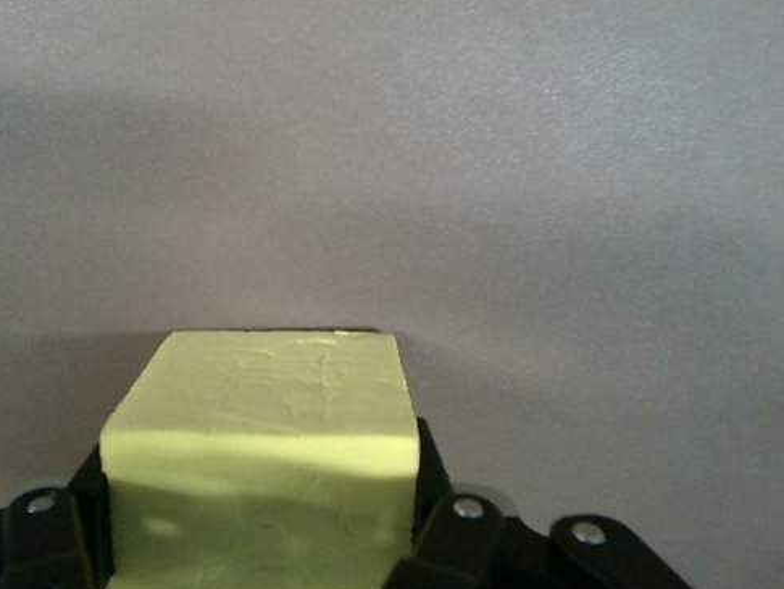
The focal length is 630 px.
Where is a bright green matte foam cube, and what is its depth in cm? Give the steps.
Position in the image: (262, 447)
Edge pixels: (105, 469), (417, 469)
Span in pixels = 417 - 105 = 312 px
Physical span ≈ 6.0 cm
Distance from the camera = focal length * physical span / span in pixels = 630 * 6.0 / 312 = 12.1 cm
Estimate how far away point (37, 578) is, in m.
0.09
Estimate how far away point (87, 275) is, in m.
0.17
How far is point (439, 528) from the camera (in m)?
0.11
